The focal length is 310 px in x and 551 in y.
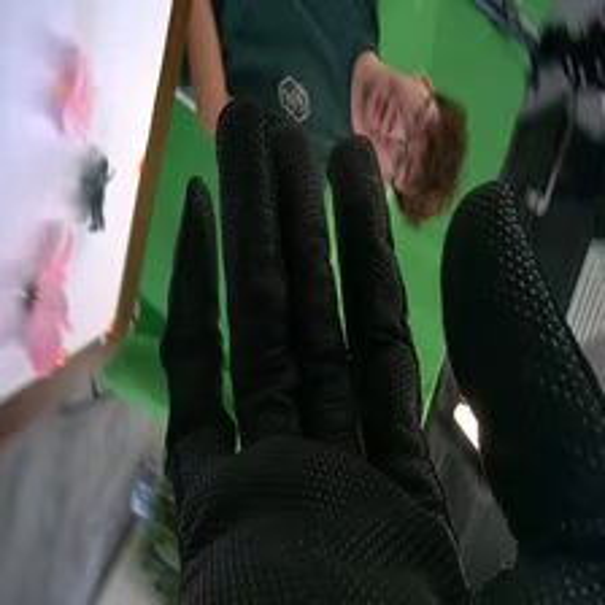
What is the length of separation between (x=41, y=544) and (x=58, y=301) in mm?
1884

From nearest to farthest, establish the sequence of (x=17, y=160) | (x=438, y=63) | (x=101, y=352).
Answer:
(x=17, y=160), (x=101, y=352), (x=438, y=63)

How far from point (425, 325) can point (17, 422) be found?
1.518 meters

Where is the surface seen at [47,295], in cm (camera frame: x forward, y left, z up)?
(27.9, 23.8, 0.2)

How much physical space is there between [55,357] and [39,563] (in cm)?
191.3

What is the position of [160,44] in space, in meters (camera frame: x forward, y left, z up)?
(0.399, 0.191, 0.190)

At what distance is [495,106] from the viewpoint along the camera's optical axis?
1.457 m

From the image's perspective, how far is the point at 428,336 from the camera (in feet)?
5.030

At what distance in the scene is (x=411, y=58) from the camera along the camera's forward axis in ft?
4.531

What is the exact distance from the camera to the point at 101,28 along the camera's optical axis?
29.5 cm

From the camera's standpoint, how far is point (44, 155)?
26.6 centimetres

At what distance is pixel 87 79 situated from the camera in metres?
0.293

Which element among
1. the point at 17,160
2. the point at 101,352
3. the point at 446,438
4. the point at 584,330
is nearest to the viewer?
the point at 17,160

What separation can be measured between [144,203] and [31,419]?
20.7 centimetres

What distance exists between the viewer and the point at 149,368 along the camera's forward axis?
1.599 meters

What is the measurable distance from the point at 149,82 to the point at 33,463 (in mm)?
1603

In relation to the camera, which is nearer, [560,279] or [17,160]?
[17,160]

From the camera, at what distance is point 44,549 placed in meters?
1.610

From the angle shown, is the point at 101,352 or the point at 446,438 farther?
the point at 446,438

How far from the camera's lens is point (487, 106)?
146.7cm

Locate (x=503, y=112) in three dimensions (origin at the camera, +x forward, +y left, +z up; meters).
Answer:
(1.461, -0.958, 0.512)

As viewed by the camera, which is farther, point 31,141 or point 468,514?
point 468,514

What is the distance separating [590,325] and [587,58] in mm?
2089
